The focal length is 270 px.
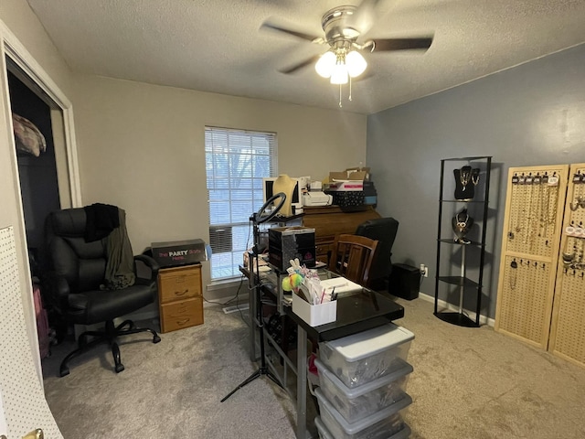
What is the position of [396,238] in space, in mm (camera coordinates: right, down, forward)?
(1404, 254, 3703)

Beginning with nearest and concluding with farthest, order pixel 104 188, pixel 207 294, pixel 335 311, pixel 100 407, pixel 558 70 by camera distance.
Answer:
pixel 335 311 → pixel 100 407 → pixel 558 70 → pixel 104 188 → pixel 207 294

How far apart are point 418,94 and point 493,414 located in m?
3.00

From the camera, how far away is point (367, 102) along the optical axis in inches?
135

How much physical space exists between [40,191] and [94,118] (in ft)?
2.65

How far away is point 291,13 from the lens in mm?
1648

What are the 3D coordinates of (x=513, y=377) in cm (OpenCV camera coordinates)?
(159, 113, 197)

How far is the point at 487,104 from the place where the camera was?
8.61 ft

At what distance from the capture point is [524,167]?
7.68ft

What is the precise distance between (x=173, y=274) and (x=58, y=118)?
66.6 inches

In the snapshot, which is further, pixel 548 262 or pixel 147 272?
pixel 147 272

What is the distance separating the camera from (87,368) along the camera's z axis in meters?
2.12

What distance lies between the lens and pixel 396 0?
1.53 metres

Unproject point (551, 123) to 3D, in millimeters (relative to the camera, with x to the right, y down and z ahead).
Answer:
(2121, -789, 2240)

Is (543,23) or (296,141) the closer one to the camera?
(543,23)

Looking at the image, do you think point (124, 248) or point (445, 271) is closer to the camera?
point (124, 248)

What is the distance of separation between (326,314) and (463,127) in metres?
2.68

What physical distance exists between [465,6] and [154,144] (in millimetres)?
2775

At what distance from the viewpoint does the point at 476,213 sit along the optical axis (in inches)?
110

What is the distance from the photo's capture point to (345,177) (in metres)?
3.54

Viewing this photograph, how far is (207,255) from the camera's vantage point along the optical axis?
2941 mm

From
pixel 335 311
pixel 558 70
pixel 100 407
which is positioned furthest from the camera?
pixel 558 70

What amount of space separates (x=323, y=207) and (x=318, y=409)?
2089 millimetres
